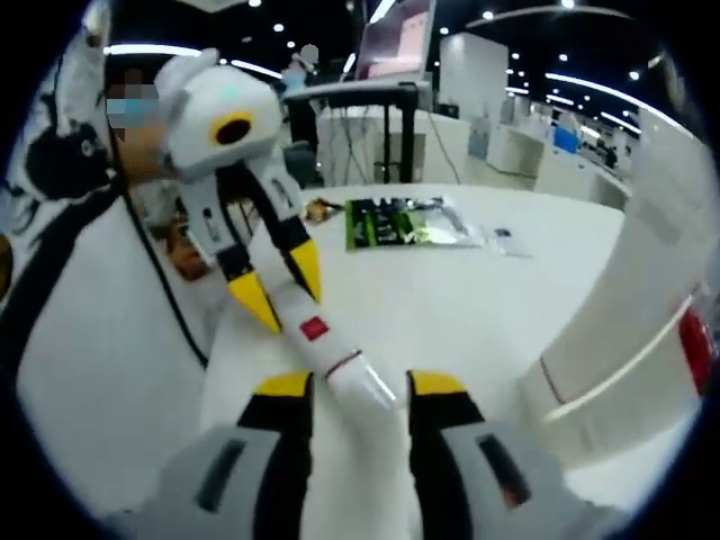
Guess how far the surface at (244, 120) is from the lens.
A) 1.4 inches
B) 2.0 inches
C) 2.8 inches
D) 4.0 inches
D)
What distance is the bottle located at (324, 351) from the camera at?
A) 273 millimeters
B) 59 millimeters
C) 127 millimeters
C)
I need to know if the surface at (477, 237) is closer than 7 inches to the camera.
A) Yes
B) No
B)
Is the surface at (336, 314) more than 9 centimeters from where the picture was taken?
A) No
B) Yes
B)
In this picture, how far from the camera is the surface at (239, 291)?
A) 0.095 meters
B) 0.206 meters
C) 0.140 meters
C)
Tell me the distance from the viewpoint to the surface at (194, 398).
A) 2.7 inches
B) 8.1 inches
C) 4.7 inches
C)
